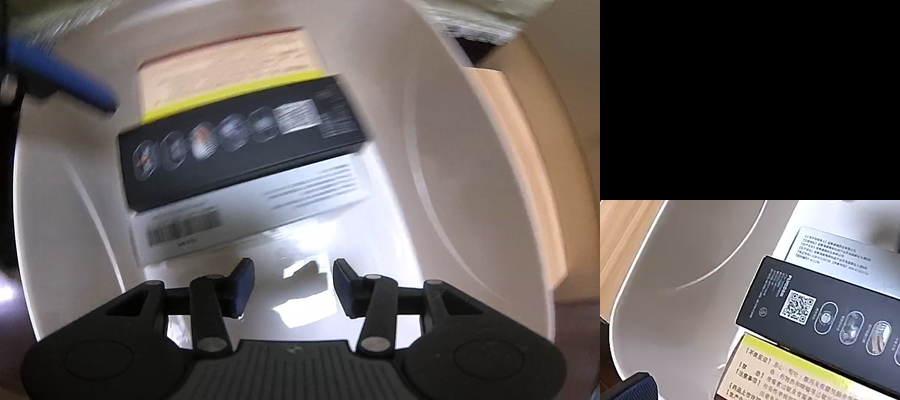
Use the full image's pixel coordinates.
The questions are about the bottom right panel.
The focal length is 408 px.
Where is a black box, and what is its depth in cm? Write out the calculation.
Location: (856, 330)
Opposite edges: (840, 372), (870, 290)
Apparent size = sqrt((870 - 840)^2 + (372 - 290)^2) = 87 px
Actual size ≈ 4.4 cm
Distance from the camera = focal length * actual size / apparent size = 408 * 4.4 / 87 = 20.6 cm
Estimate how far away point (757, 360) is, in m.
0.219
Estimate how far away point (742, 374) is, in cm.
21.9
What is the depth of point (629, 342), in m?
0.223
